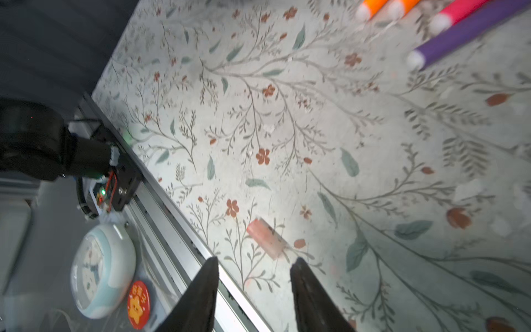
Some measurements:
**Asked to hand over the left-hand one of the two as seen in the picture, which would you give, the clock or the loose pinkish pen cap at pixel (265, 238)?**
The clock

**From the camera's view, which of left or right makes the statement 'the clock lies to the ___ of the loose pinkish pen cap at pixel (265, 238)' untrue?**
Right

**Sorting items by how far they are from the camera, closest first, does the clock come after the loose pinkish pen cap at pixel (265, 238)?**
Yes

**Stretching a string straight from the camera to each, which of the loose pinkish pen cap at pixel (265, 238) or the clock needs less string?**
The loose pinkish pen cap

